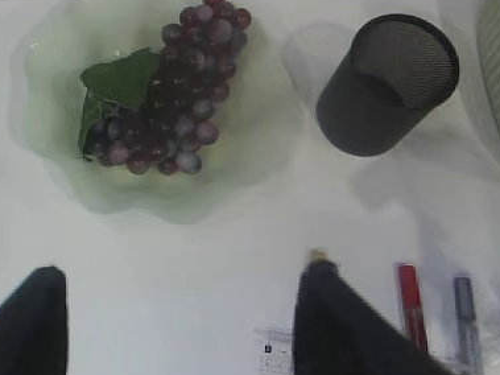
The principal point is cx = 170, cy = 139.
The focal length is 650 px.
**Relative to the gripper's fingertips, what are the x, y and z of the green leaf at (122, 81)? Camera axes x forward, y left, z up; units meters.**
[0.401, 0.042, 0.079]

**From the spot where the gripper fingertips meet, where is the grape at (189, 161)? I want three numbers in meters, along the camera axes x forward, y left, z up.**
[0.405, -0.012, 0.014]

